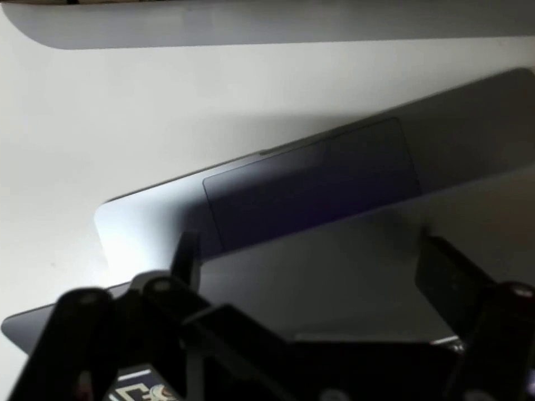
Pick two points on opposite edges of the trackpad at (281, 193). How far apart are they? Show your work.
True span ≈ 14.0 cm
Edge pixels: (211, 215), (409, 155)
Apparent span = sqrt((409 - 211)^2 + (215 - 155)^2) = 207 px
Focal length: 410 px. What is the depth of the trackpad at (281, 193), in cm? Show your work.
Distance from the camera = focal length * true span / apparent span = 410 * 14.0 / 207 = 27.7 cm
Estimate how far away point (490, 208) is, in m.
0.160
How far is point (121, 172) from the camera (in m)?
0.298
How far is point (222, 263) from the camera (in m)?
0.176
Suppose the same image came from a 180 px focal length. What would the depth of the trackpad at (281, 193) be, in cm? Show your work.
Distance from the camera = focal length * true span / apparent span = 180 * 14.0 / 207 = 12.2 cm
